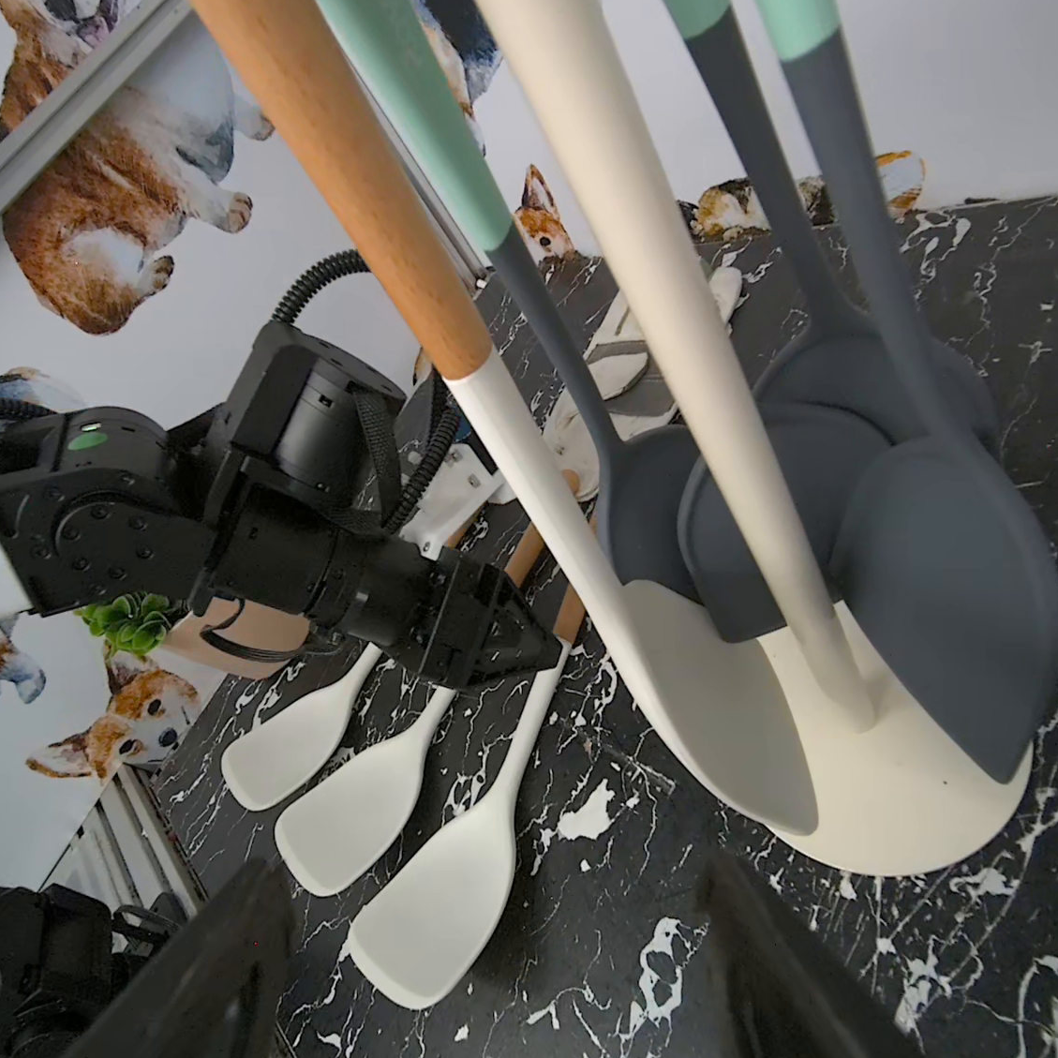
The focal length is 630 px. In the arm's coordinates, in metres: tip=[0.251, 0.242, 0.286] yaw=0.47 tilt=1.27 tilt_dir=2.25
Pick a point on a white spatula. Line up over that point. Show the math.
White spatula: at (425, 925)
Where the gripper would land: (861, 1055)
Error right in the picture ≈ -0.213 m
Error up in the picture ≈ 0.062 m
Picture right, in the arm's axes = (cos(yaw), sin(yaw)) = (cos(0.47), sin(0.47)) = (0.892, 0.453)
Picture up, in the arm's axes = (-sin(yaw), cos(yaw)) = (-0.453, 0.892)
Move = error right * picture right + error up * picture up = -0.213 * (0.892, 0.453) + 0.062 * (-0.453, 0.892) = (-0.218, -0.041) m
New position = tip + move = (0.251, 0.242) + (-0.218, -0.041) = (0.033, 0.201) m
Length of the move = sqrt((-0.218)^2 + (-0.041)^2) = 0.222 m
Already lined up (within 0.02 m)? 0.222 >= 0.02, so no
